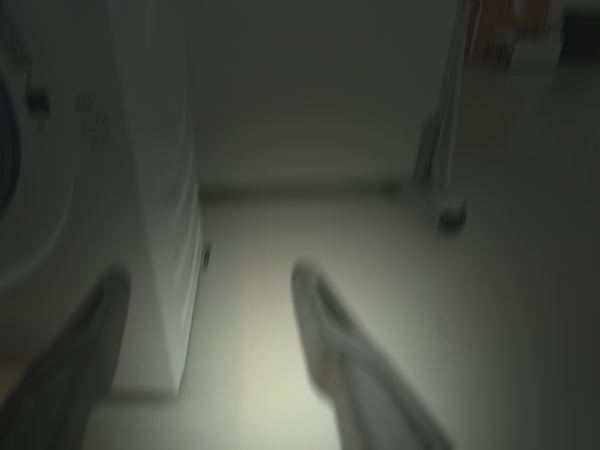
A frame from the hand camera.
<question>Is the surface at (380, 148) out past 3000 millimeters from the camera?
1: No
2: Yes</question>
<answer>1</answer>
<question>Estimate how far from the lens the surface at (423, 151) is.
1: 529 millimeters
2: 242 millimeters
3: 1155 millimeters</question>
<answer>3</answer>
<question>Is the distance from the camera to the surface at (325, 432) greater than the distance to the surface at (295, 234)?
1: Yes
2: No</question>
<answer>2</answer>
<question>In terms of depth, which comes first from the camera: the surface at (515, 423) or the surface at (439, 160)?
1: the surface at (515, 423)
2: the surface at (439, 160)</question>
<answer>1</answer>
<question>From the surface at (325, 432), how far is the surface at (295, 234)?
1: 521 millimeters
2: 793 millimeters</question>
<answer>1</answer>
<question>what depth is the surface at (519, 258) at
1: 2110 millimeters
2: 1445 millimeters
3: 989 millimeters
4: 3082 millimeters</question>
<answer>3</answer>
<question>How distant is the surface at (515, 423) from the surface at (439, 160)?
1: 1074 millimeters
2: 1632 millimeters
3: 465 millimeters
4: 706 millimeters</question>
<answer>4</answer>
